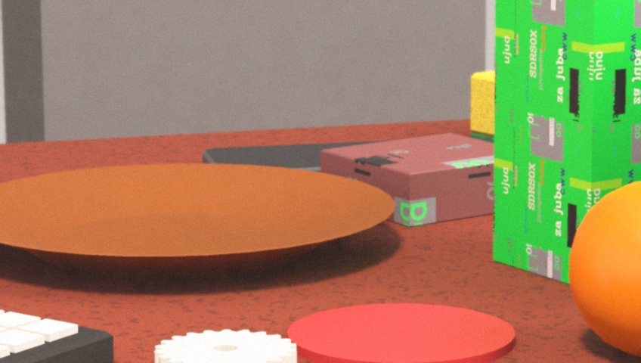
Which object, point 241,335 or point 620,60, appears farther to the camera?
point 620,60

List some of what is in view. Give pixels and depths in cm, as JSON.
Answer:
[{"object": "box", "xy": [422, 175], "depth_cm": 113.2}, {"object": "plate", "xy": [183, 218], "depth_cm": 113.8}]

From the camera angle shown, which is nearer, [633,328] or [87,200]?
[633,328]

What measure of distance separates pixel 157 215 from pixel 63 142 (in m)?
0.234

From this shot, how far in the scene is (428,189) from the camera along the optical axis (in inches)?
44.69

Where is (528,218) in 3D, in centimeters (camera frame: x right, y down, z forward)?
(9.2, 1.6, 103.5)

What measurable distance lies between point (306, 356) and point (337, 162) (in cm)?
28.6

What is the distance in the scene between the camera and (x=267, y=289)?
3.325 ft

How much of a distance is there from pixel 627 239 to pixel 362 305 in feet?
0.460

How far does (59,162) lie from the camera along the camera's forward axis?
51.31 inches

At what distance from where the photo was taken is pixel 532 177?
1030 millimetres

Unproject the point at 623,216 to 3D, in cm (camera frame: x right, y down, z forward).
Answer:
(11.4, 1.3, 87.8)

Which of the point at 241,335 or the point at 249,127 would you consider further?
the point at 249,127

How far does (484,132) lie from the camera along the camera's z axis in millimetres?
1341

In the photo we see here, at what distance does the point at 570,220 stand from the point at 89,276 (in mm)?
214

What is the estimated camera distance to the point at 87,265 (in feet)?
3.363

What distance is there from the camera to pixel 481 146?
1.196 meters

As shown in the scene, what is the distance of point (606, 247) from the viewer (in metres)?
0.876
